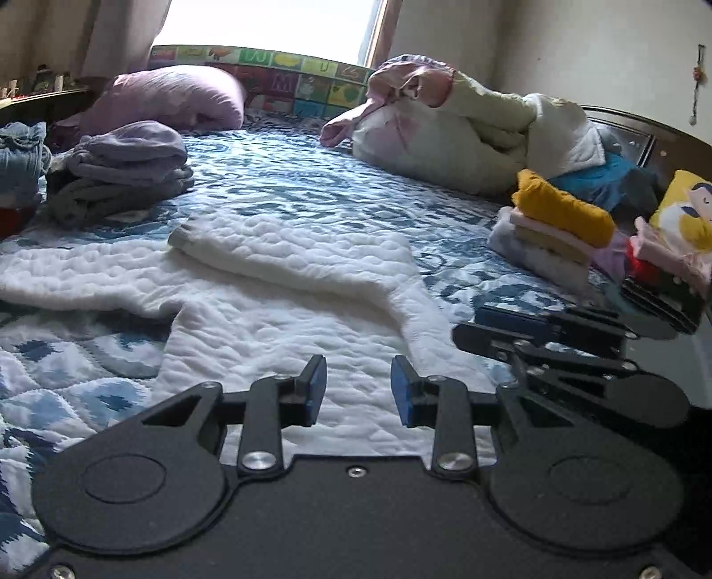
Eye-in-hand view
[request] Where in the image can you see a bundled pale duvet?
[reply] (467,133)
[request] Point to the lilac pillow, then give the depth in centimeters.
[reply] (169,98), 91.3cm
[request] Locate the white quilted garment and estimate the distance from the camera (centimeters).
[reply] (285,285), 27.6cm
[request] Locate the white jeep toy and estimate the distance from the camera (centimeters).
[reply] white jeep toy not visible
